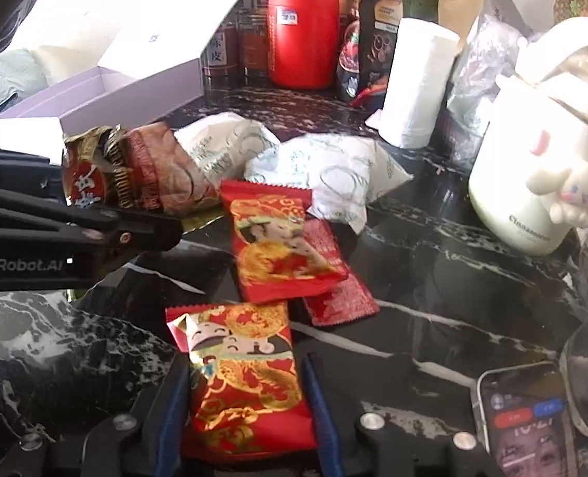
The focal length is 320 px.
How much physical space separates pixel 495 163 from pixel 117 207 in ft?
0.795

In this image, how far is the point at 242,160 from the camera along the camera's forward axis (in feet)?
0.697

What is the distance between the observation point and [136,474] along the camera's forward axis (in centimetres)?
5.1

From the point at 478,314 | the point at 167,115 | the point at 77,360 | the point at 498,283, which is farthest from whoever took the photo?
the point at 167,115

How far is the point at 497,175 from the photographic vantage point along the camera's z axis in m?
0.198

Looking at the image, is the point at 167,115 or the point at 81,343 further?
the point at 167,115

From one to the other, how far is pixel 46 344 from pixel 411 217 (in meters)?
0.252

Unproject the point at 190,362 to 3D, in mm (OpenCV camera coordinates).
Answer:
(-36, 44, 102)

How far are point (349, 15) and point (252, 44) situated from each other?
167 mm

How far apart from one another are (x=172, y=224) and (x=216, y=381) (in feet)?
0.278

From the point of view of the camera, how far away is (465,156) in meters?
0.282

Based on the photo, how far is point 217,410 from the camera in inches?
3.53

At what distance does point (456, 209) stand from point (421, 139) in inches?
4.12

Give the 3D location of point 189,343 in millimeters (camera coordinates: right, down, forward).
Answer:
(-38, 39, 109)

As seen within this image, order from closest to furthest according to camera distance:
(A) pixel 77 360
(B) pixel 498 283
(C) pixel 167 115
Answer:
(A) pixel 77 360
(B) pixel 498 283
(C) pixel 167 115

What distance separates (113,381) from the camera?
0.394ft

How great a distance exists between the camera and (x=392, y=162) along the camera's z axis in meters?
0.224

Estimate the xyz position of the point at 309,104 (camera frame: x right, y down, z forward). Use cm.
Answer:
(2.4, -17.3, 39.0)

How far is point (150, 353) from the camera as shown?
134mm

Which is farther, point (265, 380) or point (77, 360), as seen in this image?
point (77, 360)

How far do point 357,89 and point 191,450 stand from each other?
416 millimetres

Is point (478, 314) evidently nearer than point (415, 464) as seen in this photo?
No

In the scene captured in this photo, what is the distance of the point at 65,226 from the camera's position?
8.2 centimetres
